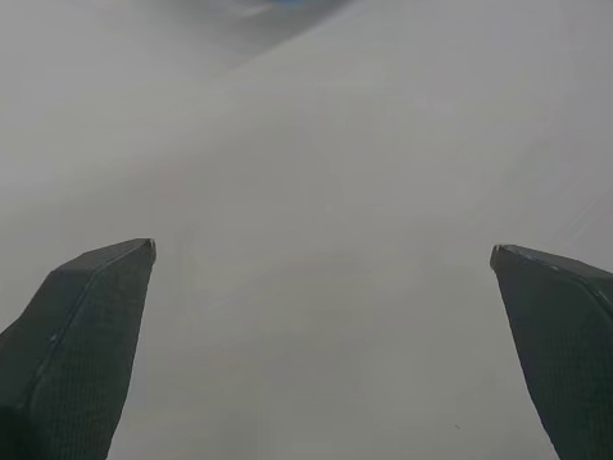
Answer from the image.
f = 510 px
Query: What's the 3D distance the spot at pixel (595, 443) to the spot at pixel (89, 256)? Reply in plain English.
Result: The distance from the spot at pixel (595, 443) to the spot at pixel (89, 256) is 8.1 cm.
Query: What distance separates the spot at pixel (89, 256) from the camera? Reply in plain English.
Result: The spot at pixel (89, 256) sits 8.3 cm from the camera.
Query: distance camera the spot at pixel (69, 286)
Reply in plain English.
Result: The estimated depth of the spot at pixel (69, 286) from the camera is 7.0 cm.
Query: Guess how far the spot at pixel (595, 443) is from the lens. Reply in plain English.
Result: Measured from the camera, the spot at pixel (595, 443) is 7.1 cm away.
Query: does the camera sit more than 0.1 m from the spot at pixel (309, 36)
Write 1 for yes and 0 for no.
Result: 1
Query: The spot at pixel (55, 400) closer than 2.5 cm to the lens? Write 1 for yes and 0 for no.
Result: 0
